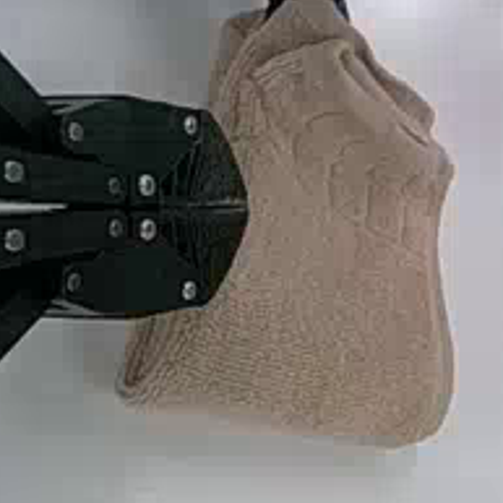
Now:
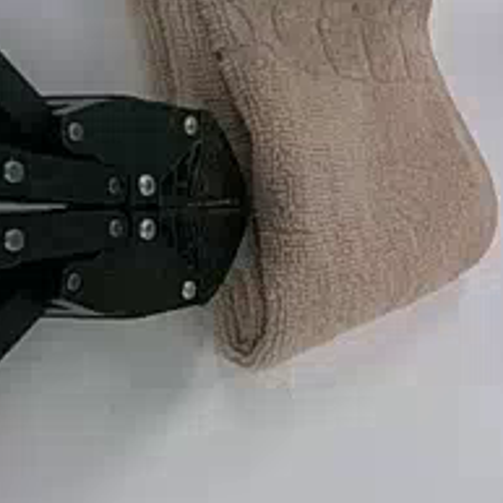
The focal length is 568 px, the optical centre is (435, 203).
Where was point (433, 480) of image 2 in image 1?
out of view
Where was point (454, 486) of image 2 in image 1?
out of view
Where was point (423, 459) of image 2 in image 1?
out of view
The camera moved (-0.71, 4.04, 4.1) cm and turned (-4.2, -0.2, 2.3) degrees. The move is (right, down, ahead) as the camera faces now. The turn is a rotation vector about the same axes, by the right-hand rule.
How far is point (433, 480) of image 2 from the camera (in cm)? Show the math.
Match in image 1: out of view, so can't triangulate
Depth by eye ≈ 28.4 cm
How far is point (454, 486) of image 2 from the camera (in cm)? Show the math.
Match in image 1: out of view, so can't triangulate
Depth by eye ≈ 29.7 cm
